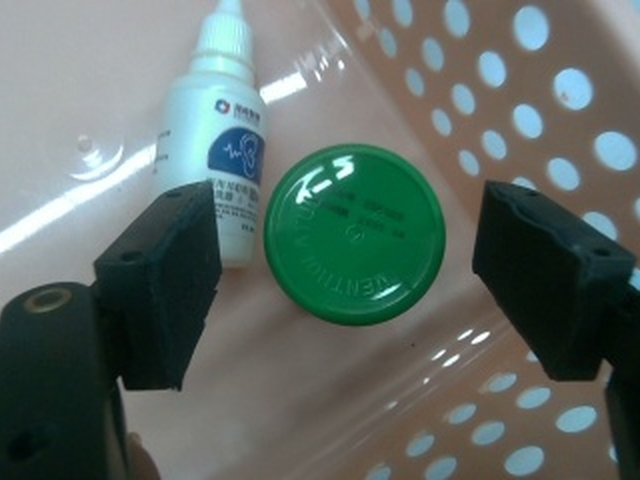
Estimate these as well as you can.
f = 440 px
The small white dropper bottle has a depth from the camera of 4.7 inches.
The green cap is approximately 1.5 inches in width.
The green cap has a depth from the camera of 3.7 inches.
